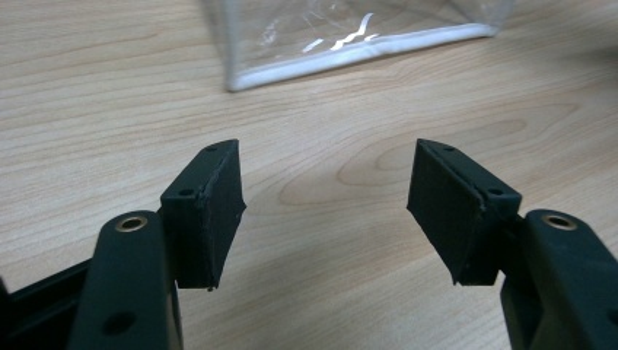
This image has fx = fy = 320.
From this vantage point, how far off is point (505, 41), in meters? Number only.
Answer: 0.240
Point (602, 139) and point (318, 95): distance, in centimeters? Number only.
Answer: 17.9
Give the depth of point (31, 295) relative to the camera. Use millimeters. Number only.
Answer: 61
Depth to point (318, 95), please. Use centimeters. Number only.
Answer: 18.4
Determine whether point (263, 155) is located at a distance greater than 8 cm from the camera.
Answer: yes
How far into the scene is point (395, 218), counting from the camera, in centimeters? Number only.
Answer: 14.8
